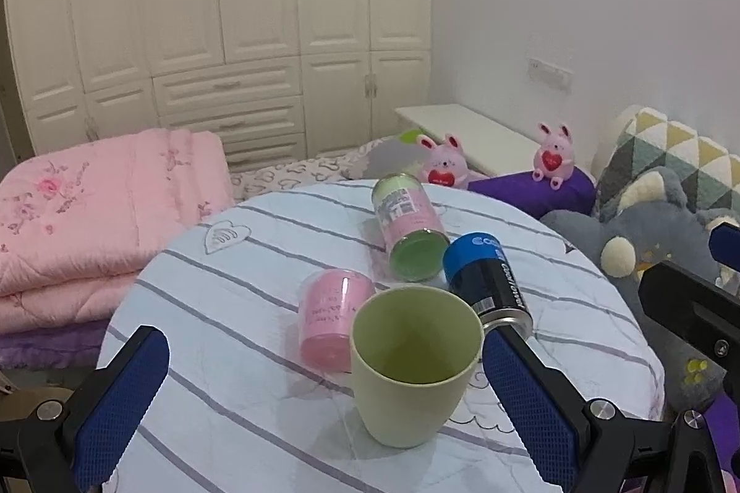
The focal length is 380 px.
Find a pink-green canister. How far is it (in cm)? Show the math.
Position in the image: (406, 224)
Endpoints: (382, 235), (440, 219)
Span in pixels = √((440 - 382)² + (235 - 219)²) = 60 px
Real span ≈ 6.3 cm
Distance from the camera = focal length × real span / span in pixels = 380 × 6.3 / 60 = 39.9 cm
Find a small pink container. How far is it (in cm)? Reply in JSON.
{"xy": [331, 319], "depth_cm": 28.5}
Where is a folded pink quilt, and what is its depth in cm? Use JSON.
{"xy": [84, 232], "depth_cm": 80.0}
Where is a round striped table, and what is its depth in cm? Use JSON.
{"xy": [238, 461], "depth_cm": 22.7}
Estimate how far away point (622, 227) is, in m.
0.680
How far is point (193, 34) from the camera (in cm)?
170.4
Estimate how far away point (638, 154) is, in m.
0.735
